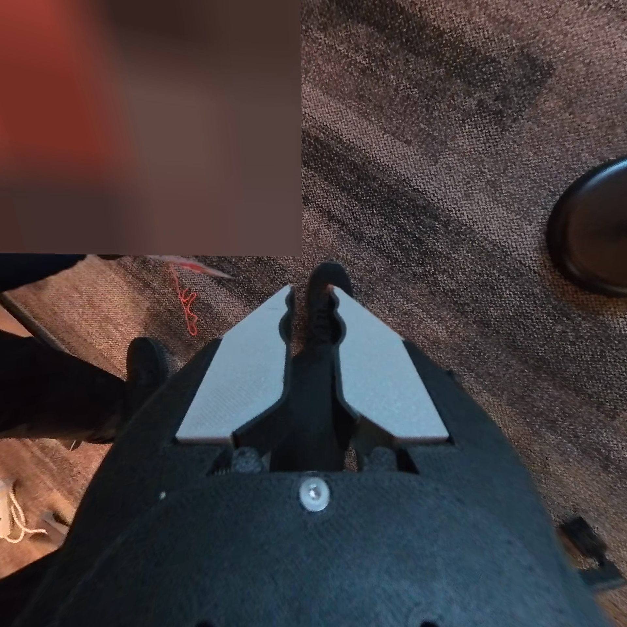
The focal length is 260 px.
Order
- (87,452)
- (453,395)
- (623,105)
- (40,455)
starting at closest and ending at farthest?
1. (453,395)
2. (623,105)
3. (87,452)
4. (40,455)

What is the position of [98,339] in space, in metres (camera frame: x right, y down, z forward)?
(-0.677, 0.081, 0.827)

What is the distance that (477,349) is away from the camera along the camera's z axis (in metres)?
0.564

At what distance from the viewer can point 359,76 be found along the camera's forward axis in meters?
0.560

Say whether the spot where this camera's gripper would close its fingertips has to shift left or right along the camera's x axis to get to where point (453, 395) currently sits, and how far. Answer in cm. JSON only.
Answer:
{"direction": "right", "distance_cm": 4.0}

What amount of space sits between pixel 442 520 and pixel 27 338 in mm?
728

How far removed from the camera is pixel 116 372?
2.702ft

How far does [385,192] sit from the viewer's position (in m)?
0.573

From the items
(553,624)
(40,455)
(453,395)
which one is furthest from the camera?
(40,455)

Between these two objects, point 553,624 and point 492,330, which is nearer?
point 553,624

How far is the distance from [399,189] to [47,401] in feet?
2.663

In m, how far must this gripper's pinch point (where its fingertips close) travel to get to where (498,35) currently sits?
0.701

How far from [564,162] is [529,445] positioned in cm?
56.8

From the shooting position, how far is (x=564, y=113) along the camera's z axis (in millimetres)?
482

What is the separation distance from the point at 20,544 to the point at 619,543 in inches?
75.69

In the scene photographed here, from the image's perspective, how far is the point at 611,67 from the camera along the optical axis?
0.459 m

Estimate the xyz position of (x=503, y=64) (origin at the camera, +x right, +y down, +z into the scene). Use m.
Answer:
(0.358, -0.469, 0.496)

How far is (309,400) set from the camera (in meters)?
0.336

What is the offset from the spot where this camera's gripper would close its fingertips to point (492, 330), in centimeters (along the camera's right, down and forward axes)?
(37.7, 4.9, 40.0)

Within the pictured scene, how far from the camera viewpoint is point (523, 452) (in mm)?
566

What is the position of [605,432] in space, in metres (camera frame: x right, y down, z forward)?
(0.582, 0.238, 0.524)

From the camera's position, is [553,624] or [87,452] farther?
[87,452]

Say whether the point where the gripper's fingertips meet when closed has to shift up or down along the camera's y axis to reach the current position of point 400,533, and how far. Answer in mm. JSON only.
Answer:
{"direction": "down", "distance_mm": 51}

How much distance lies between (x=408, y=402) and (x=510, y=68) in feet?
2.391

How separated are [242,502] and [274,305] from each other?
0.076m

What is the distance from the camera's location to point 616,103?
0.463m
